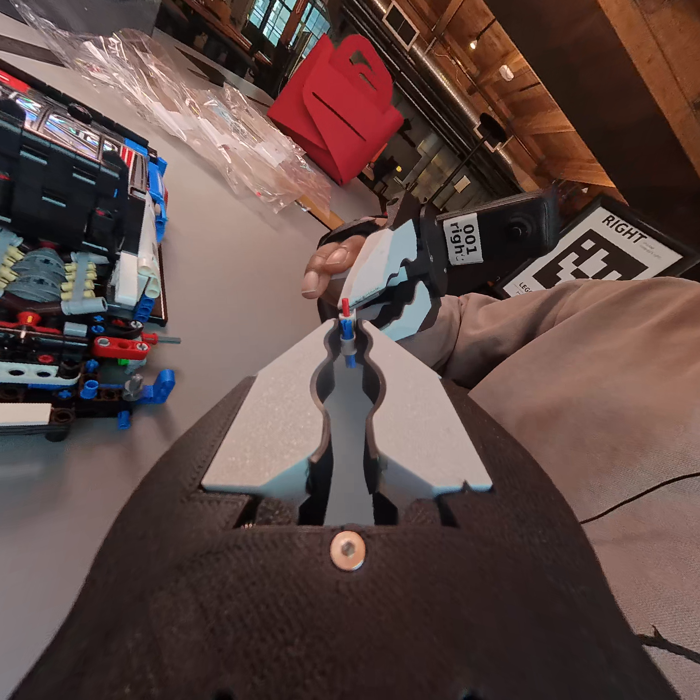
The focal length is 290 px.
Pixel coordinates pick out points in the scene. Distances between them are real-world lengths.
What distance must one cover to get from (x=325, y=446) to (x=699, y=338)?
0.342 m

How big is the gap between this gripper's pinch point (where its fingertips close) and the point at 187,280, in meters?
0.182

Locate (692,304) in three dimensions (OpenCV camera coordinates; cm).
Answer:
(30.7, -4.1, 26.4)

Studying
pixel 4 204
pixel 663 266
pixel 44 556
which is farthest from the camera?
pixel 663 266

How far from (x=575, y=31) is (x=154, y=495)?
4.739m

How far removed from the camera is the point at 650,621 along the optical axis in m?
0.160

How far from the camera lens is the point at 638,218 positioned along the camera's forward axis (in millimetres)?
633

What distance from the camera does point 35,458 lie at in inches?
4.92

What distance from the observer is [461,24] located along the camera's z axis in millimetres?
4681

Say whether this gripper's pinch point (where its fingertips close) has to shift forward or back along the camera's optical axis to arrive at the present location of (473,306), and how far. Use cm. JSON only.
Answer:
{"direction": "forward", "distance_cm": 26.8}

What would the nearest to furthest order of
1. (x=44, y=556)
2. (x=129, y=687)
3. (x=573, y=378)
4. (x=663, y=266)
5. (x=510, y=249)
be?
(x=129, y=687) → (x=44, y=556) → (x=510, y=249) → (x=573, y=378) → (x=663, y=266)

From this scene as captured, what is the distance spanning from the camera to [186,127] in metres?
0.417

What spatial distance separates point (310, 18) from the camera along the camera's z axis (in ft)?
15.368

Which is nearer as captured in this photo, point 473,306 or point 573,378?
point 573,378

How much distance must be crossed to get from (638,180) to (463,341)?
201.39 inches

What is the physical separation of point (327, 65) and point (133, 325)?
0.974 meters

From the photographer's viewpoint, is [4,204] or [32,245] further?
[32,245]

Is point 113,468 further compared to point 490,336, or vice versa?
point 490,336

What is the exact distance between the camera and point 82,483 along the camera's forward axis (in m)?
0.130

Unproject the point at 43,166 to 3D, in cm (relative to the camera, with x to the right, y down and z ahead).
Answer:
(-13.2, -7.9, 12.6)

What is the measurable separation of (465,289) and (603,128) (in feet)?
13.153

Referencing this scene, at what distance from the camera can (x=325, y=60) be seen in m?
0.783

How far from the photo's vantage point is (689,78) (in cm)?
284.8

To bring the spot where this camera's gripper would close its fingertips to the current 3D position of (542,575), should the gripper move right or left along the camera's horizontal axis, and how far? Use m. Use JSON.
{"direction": "right", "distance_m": 0.033}

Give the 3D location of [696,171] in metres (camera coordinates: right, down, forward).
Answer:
(3.719, -1.912, 3.152)

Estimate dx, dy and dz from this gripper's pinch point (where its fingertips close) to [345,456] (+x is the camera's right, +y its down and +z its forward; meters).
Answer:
(-0.004, 0.102, 0.089)

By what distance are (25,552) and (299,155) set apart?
0.606 meters
